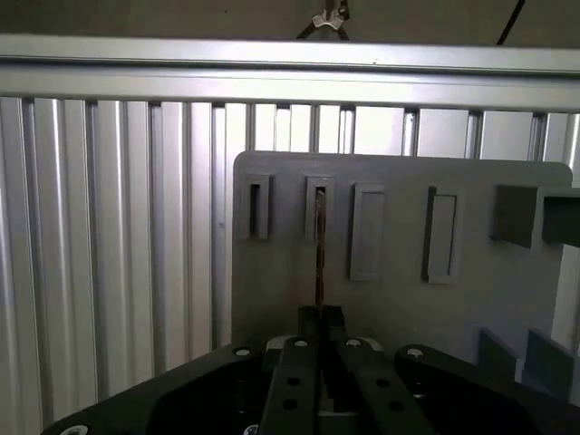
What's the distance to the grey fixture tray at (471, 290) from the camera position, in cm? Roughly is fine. The grey fixture tray at (471, 290) has a depth from the camera of 22 cm.
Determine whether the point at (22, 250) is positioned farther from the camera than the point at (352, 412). yep
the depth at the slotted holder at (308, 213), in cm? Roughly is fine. Looking through the camera, the slotted holder at (308, 213) is about 21 cm away.
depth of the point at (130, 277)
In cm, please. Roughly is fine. The estimated depth of the point at (130, 277) from the camera is 23 cm.
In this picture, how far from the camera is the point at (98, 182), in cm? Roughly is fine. From the viewpoint of this photo, the point at (98, 182) is 23 cm away.
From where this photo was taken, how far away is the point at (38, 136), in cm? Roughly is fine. Relative to the camera, the point at (38, 136) sits at a depth of 22 cm.
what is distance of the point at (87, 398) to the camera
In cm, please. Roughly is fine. Seen from the camera, the point at (87, 398) lies at a depth of 24 cm.
